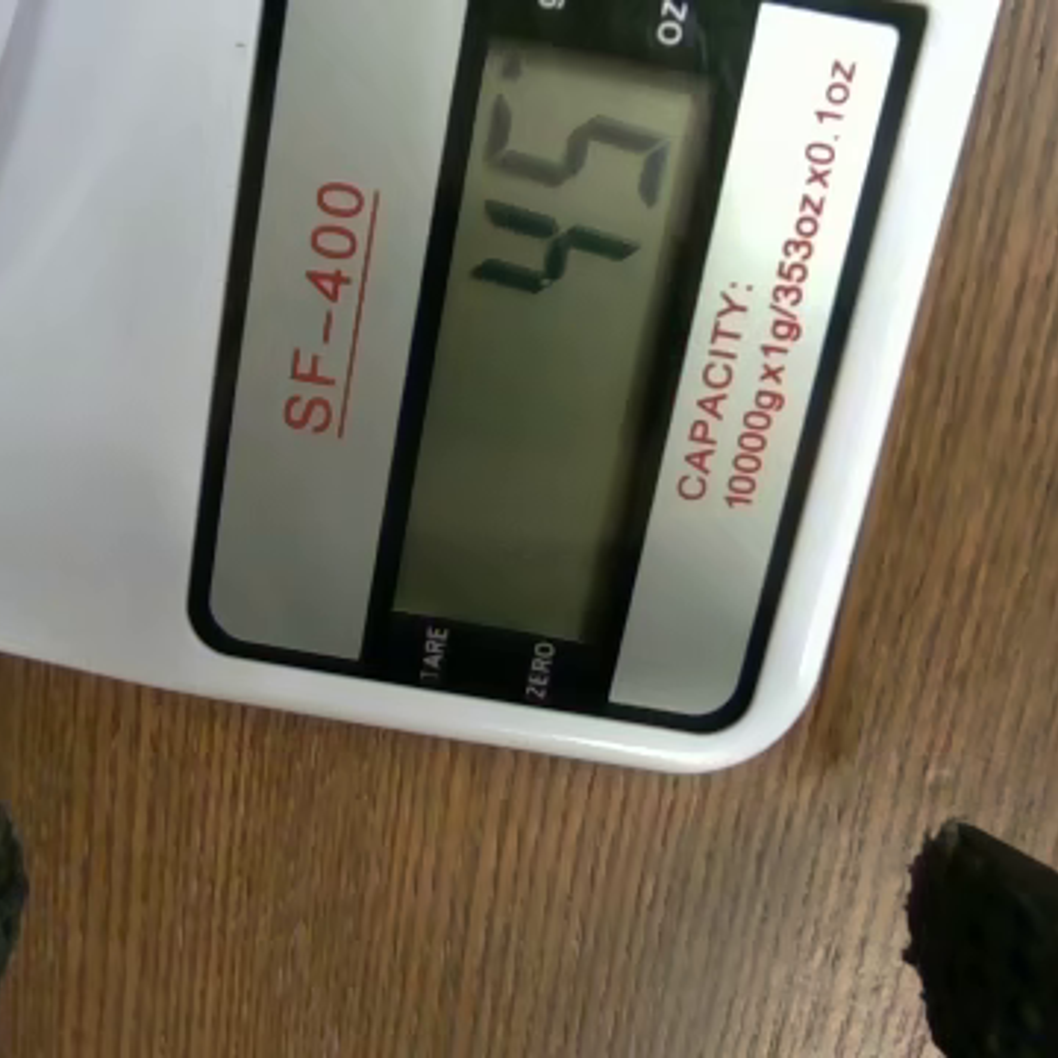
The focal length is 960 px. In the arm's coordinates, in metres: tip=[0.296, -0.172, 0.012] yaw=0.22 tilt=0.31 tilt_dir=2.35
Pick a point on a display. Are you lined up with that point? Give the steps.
Display: at (589, 121)
Where the gripper would land: (505, 775)
Error right in the image: about 0.008 m
Error up in the image: about 0.070 m
Image right, in the arm's axes = (cos(yaw), sin(yaw)) = (cos(0.22), sin(0.22)) = (0.976, 0.218)
Image up, in the arm's axes = (-sin(yaw), cos(yaw)) = (-0.218, 0.976)
Move = error right * image right + error up * image up = 0.008 * (0.976, 0.218) + 0.070 * (-0.218, 0.976) = (-0.007, 0.070) m
Target = tip + move = (0.296, -0.172) + (-0.007, 0.070) = (0.289, -0.102) m
Distance to move = sqrt((-0.007)^2 + 0.070^2) = 0.070 m
Lined up (within 0.02 m)? 0.070 >= 0.02, so no
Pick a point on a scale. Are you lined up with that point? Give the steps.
Scale: at (283, 354)
Where the gripper would land: (505, 775)
Error right in the image: about -0.018 m
Error up in the image: about 0.050 m
Image right, in the arm's axes = (cos(yaw), sin(yaw)) = (cos(0.22), sin(0.22)) = (0.976, 0.218)
Image up, in the arm's axes = (-sin(yaw), cos(yaw)) = (-0.218, 0.976)
Move = error right * image right + error up * image up = -0.018 * (0.976, 0.218) + 0.050 * (-0.218, 0.976) = (-0.028, 0.045) m
Target = tip + move = (0.296, -0.172) + (-0.028, 0.045) = (0.268, -0.127) m
Distance to move = sqrt((-0.028)^2 + 0.045^2) = 0.053 m
Lined up (within 0.02 m)? 0.053 >= 0.02, so no
